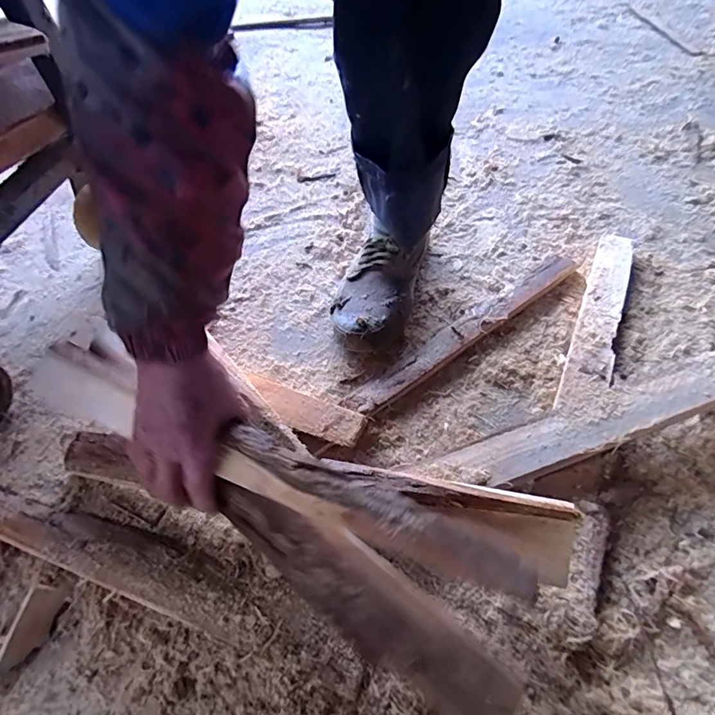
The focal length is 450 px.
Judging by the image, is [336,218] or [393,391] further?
[336,218]

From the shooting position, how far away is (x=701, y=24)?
995mm

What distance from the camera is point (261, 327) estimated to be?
616mm

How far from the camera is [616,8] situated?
1.106 m

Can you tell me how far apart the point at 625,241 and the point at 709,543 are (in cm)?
38.4

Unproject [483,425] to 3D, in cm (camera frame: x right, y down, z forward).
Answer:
(13.6, 7.3, 49.0)

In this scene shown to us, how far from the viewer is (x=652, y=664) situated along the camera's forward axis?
1.147 ft

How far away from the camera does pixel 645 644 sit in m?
0.361

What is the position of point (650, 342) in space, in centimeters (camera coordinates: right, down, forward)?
(34.1, -1.8, 52.8)

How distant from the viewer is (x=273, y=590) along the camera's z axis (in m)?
0.399

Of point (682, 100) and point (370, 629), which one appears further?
point (682, 100)

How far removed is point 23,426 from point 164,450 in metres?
0.306

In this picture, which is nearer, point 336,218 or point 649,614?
point 649,614

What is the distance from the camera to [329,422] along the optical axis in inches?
19.03

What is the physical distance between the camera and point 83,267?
2.349 ft

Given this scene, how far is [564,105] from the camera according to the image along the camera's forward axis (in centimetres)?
88.4

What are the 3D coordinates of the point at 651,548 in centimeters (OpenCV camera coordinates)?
(26.1, 17.0, 40.2)

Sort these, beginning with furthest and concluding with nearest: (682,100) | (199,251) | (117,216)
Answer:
(682,100), (199,251), (117,216)

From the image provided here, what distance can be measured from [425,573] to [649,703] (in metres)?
0.179

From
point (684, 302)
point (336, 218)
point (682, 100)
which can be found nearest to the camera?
point (684, 302)

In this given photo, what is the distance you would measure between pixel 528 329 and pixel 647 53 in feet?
2.802

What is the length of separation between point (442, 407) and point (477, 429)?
45mm

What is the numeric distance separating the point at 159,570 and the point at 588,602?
0.374m
